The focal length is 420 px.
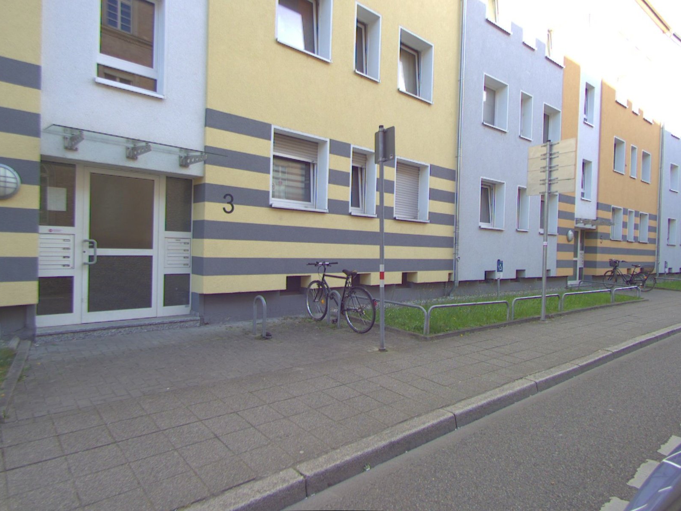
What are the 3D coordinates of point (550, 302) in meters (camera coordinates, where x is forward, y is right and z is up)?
(9.92, 4.89, -1.06)

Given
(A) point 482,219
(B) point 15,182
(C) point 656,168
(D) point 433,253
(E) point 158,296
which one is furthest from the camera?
(C) point 656,168

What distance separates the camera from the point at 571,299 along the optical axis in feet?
34.4

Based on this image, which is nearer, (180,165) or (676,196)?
(180,165)

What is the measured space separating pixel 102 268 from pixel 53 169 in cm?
141

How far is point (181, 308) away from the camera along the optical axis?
6746 millimetres

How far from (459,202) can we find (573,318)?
3697 mm

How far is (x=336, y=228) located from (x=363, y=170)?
5.31ft

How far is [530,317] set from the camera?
8.37m

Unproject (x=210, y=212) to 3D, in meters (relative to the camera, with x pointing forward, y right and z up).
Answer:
(6.55, -2.02, 0.64)

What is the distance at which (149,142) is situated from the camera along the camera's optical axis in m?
5.96

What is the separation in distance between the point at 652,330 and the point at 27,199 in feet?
33.6

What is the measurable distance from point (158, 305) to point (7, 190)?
2456 mm

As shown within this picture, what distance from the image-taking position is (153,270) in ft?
21.0

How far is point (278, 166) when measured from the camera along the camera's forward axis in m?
7.91

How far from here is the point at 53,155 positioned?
5.28m

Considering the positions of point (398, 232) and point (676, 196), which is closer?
point (398, 232)

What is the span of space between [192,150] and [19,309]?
9.83ft

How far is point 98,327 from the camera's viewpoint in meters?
5.68

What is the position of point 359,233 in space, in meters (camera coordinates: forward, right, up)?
(8.70, 0.39, 0.44)

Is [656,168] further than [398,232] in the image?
Yes

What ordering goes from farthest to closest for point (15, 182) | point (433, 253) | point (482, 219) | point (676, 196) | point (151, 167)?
1. point (676, 196)
2. point (482, 219)
3. point (433, 253)
4. point (151, 167)
5. point (15, 182)

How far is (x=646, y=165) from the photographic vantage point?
20426 millimetres
